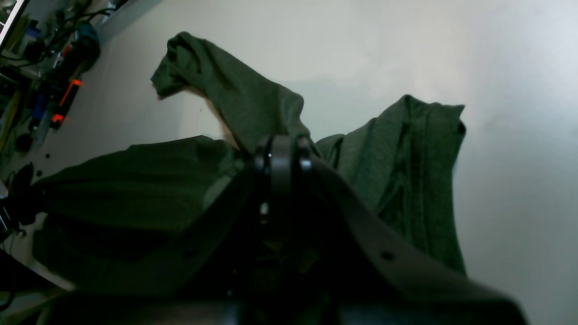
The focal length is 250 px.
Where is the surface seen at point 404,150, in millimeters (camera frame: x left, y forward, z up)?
(-89, 191, 9)

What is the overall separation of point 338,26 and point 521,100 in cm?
18.2

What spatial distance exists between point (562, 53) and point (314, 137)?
19.2 centimetres

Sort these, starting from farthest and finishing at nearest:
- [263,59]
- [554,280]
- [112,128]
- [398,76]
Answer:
[112,128] > [263,59] > [398,76] > [554,280]

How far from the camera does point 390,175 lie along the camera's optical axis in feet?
0.588

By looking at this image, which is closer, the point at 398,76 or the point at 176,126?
the point at 398,76

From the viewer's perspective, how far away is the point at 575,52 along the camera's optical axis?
0.546 ft

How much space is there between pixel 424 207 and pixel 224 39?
1.141 ft

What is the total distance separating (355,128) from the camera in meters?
0.229

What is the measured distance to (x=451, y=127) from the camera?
0.616 ft

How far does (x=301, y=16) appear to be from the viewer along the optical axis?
0.303 meters

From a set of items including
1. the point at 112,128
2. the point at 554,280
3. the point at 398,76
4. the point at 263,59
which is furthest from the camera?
the point at 112,128

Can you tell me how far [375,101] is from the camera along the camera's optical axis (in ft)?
0.745

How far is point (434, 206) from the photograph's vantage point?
0.586 ft

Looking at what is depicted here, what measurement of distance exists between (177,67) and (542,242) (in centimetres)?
44.9

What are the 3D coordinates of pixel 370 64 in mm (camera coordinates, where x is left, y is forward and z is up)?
(-79, 241, 95)

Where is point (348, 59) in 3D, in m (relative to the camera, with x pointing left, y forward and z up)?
(-0.060, 0.254, 0.106)

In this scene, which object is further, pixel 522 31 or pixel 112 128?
pixel 112 128

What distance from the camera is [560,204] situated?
15.1cm

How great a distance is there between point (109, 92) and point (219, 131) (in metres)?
0.386

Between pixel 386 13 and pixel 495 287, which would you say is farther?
pixel 386 13

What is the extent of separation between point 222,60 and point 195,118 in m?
0.088

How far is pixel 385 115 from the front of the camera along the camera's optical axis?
0.210 meters
